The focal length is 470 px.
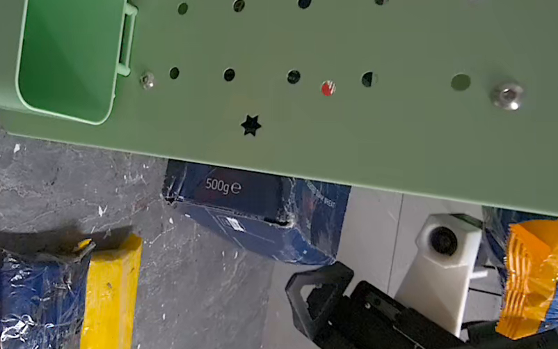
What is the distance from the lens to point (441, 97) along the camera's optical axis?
19.8 cm

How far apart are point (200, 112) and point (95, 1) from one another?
82mm

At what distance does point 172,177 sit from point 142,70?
2.15 inches

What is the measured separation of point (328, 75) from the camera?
0.686 ft

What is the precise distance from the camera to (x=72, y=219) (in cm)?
35.9

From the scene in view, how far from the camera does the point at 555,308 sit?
0.318 meters

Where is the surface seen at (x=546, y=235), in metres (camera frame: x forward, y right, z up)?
(0.224, 0.098, -0.023)

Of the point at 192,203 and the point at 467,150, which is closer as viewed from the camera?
the point at 467,150

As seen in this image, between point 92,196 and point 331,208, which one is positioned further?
point 92,196

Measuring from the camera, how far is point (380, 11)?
20.4 cm

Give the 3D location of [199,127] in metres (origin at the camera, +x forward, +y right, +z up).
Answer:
(0.226, -0.040, 0.021)

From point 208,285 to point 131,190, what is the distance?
0.233m

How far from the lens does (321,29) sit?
0.210 meters

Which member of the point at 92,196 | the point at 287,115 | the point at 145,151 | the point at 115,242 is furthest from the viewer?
the point at 115,242

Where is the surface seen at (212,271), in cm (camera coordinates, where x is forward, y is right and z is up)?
(63.0, -9.2, -12.2)

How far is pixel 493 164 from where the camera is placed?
192 mm

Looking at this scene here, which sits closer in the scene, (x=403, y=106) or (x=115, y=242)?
(x=403, y=106)

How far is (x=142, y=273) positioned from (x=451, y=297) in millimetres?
271

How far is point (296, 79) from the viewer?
0.702ft

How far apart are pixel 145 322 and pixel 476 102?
40.1cm

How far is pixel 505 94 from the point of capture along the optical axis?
0.191 m

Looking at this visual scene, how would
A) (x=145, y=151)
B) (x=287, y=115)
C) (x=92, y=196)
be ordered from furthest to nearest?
(x=92, y=196)
(x=145, y=151)
(x=287, y=115)

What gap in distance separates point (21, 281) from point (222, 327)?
0.435 meters
